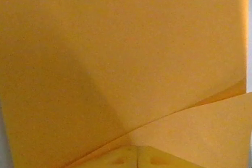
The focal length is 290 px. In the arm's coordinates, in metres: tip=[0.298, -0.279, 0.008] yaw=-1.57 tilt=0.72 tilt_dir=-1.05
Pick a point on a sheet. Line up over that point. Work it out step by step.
Sheet: at (116, 11)
Where the gripper would land: (131, 158)
Offset right in the picture ≈ -0.006 m
Offset up in the picture ≈ 0.048 m
Picture right, in the arm's axes = (cos(yaw), sin(yaw)) = (cos(-1.57), sin(-1.57)) = (0.001, -1.000)
Picture up, in the arm's axes = (-sin(yaw), cos(yaw)) = (1.000, 0.001)
Move = offset right · picture right + offset up · picture up = -0.006 · (0.001, -1.000) + 0.048 · (1.000, 0.001) = (0.048, 0.006) m
Target = tip + move = (0.298, -0.279) + (0.048, 0.006) = (0.346, -0.273) m
Distance to move = √(0.048² + 0.006²) = 0.048 m
Already lined up (within 0.02 m)? 0.048 ≥ 0.02, so no
